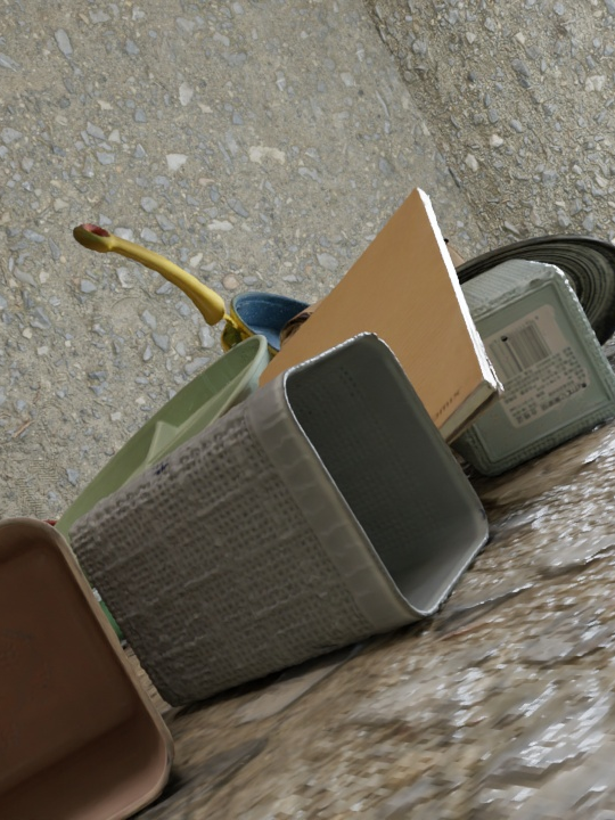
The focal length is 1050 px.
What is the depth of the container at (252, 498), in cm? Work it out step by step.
Edges: (124, 638), (445, 444)
True span ≈ 13.6 cm
Span in pixels = √((445 - 124)² + (638 - 444)²) = 375 px
Distance from the camera = focal length · true span / span in pixels = 1050 · 13.6 / 375 = 38.1 cm
